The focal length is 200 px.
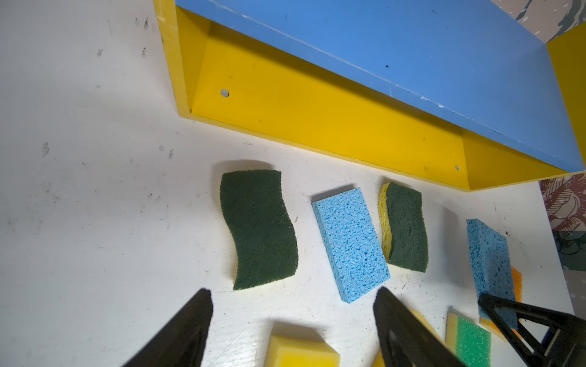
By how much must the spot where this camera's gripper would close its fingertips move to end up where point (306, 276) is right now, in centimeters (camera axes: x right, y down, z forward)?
(1.8, 5.9, 15.3)

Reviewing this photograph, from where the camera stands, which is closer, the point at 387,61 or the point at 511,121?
the point at 387,61

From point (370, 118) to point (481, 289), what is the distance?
0.863 ft

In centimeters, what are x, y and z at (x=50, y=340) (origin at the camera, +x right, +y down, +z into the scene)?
(-18.9, 11.8, 16.1)

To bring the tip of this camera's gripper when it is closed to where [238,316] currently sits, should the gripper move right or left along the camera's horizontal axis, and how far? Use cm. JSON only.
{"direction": "left", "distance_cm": 5.5}

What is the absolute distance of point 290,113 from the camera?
27.8 centimetres

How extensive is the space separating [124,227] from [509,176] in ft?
1.777

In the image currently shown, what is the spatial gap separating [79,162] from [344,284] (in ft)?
0.982

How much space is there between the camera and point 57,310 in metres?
0.166

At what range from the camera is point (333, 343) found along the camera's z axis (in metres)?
0.243

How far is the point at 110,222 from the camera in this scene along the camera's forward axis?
0.626 ft

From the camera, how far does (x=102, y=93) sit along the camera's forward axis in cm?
21.1

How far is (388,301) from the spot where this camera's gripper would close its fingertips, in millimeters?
41

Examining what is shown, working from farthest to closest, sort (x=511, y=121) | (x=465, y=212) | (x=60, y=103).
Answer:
(x=465, y=212) > (x=511, y=121) > (x=60, y=103)

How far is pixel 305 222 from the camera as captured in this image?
0.867 ft

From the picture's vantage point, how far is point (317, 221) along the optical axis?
26.7 centimetres

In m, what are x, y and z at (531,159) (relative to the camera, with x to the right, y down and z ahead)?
(0.372, -0.029, 0.319)

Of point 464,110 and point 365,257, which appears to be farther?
point 365,257

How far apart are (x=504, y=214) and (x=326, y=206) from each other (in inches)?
17.50

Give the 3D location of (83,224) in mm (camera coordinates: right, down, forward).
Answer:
(-186, 38, 183)

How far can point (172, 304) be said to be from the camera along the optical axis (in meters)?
0.195

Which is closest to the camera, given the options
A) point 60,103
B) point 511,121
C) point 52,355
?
point 52,355

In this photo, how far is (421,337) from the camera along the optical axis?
0.066 m

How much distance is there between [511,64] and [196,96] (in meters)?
0.389

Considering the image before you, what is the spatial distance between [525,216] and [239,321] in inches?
25.24

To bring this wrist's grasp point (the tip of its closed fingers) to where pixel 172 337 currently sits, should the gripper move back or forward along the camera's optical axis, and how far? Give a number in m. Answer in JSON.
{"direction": "back", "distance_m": 0.028}

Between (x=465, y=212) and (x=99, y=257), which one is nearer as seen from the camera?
(x=99, y=257)
